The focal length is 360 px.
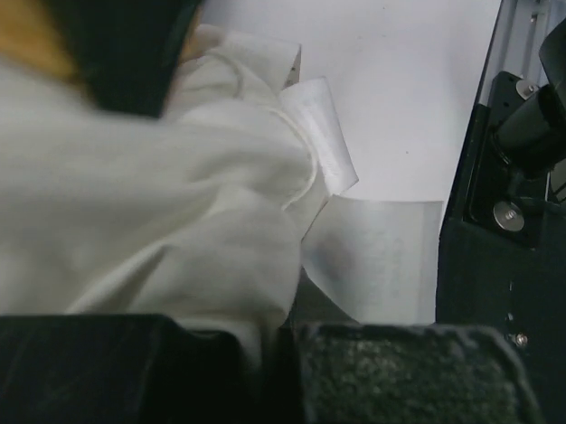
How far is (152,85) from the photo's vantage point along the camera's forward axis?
0.238 ft

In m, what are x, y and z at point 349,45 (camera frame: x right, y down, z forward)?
(0.071, -0.177, 0.375)

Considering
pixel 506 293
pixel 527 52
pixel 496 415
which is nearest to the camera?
pixel 496 415

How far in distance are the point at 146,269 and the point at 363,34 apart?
384 millimetres

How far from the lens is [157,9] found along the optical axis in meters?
0.067

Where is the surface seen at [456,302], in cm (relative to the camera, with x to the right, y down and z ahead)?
(14.1, 7.3, 28.3)

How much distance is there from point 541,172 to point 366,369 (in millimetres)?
387

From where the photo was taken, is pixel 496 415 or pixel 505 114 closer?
pixel 496 415

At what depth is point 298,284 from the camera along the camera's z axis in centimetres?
10.0

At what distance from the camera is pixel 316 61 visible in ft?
1.178

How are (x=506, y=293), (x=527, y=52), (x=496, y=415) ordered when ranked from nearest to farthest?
(x=496, y=415), (x=506, y=293), (x=527, y=52)

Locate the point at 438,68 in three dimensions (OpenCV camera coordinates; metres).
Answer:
(0.171, -0.158, 0.385)

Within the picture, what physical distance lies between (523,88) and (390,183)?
8.56 inches

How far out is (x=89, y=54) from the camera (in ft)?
0.199

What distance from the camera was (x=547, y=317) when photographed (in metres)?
0.290

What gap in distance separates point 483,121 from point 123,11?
0.389 m

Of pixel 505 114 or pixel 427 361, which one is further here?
pixel 505 114

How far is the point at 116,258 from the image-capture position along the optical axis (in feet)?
0.302

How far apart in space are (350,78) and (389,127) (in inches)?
2.57

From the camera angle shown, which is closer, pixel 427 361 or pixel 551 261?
pixel 427 361

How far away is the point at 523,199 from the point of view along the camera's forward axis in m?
0.330

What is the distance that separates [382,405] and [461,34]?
1.608 ft

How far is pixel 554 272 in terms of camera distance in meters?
0.308
